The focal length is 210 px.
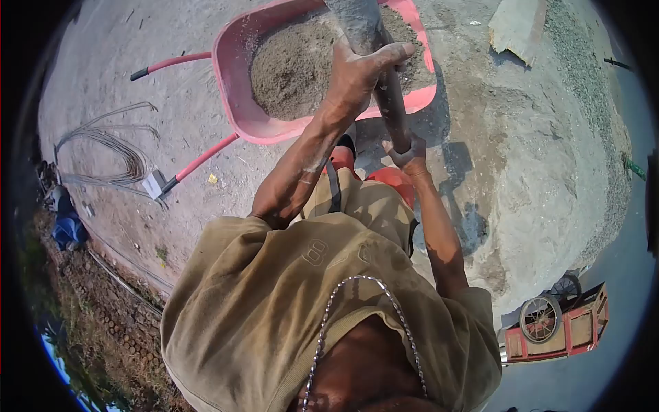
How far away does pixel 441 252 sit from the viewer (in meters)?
0.380

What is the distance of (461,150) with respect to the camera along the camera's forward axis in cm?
110.9

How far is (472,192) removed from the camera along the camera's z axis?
1107 millimetres

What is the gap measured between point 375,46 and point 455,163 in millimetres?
1190

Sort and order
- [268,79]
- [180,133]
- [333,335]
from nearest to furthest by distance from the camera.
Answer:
[333,335]
[268,79]
[180,133]

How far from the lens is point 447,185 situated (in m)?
1.164

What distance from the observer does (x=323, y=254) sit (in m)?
0.264

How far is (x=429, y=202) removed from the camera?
41.3 cm

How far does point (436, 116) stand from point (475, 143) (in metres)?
0.310

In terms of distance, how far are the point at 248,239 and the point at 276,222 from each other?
90 mm

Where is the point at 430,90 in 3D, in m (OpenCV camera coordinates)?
(0.372, -0.458, 0.702)

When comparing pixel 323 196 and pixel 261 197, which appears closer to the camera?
pixel 261 197

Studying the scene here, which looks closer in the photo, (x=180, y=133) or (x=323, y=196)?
(x=323, y=196)

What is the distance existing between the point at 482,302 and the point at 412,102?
766 mm

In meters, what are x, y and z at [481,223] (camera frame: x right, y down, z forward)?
(0.893, 0.122, 1.089)

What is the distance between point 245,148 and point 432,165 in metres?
1.139

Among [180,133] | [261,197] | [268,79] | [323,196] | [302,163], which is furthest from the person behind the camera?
[180,133]

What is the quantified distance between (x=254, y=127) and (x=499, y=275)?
148.7cm

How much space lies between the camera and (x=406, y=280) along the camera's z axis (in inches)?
10.33

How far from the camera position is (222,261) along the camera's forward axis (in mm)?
179

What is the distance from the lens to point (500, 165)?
108.3 cm

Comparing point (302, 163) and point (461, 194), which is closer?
point (302, 163)

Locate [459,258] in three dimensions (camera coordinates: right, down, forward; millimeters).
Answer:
(244, 109, 364)
